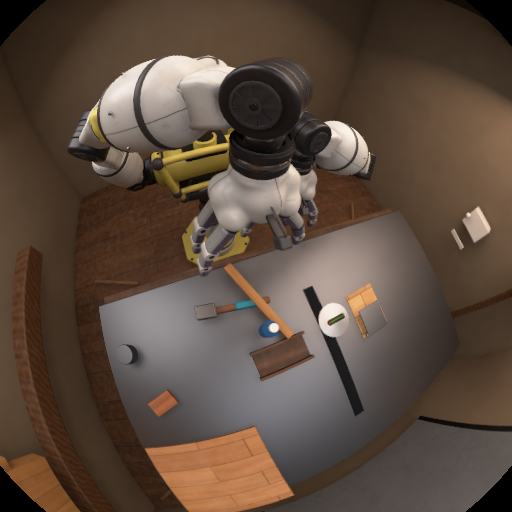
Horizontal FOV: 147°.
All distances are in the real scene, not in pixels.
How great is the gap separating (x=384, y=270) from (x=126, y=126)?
1.164 metres

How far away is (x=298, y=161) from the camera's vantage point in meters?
0.396

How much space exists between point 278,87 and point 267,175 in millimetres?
112

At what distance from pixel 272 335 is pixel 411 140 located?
7.477 feet

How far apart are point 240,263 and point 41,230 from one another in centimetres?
185.7

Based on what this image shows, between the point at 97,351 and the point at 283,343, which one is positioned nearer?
the point at 283,343

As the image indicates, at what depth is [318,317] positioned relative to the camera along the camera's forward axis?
0.789 metres

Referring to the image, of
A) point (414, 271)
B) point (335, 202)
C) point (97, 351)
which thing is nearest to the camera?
point (414, 271)

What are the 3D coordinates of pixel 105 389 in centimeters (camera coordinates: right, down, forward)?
(-127.8, 113.4, 107.6)

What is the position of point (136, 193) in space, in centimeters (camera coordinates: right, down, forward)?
(-135.0, -70.6, 189.8)

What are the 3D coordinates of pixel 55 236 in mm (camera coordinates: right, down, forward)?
(-1941, -189, 1224)

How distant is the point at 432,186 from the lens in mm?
1371

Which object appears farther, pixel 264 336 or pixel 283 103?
pixel 264 336

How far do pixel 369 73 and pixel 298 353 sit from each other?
2855 millimetres

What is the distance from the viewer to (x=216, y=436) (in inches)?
21.58

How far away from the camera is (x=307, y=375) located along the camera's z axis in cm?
69.0

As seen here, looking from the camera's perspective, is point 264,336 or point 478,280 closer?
point 264,336

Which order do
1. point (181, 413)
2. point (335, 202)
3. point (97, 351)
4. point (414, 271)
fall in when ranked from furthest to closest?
point (335, 202) → point (97, 351) → point (414, 271) → point (181, 413)

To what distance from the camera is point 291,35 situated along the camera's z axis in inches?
41.83

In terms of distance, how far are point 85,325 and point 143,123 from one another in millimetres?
1972

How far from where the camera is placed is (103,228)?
1.682 meters

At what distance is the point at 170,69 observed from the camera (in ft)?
0.437

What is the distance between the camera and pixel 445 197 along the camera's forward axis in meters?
1.263
